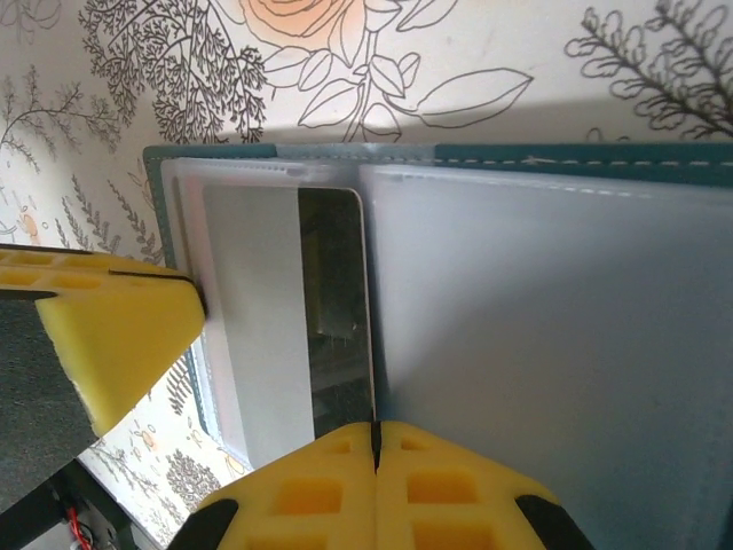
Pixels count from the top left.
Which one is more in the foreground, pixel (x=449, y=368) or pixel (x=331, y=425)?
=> pixel (x=449, y=368)
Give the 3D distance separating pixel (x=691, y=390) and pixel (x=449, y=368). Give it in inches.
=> about 1.4 in
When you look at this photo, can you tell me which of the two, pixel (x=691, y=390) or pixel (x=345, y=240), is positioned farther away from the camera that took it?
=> pixel (x=345, y=240)
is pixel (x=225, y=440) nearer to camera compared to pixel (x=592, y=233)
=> nope
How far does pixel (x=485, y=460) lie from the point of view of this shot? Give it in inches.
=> about 2.8 in
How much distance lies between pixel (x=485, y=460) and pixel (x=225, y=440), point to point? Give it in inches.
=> about 4.7 in
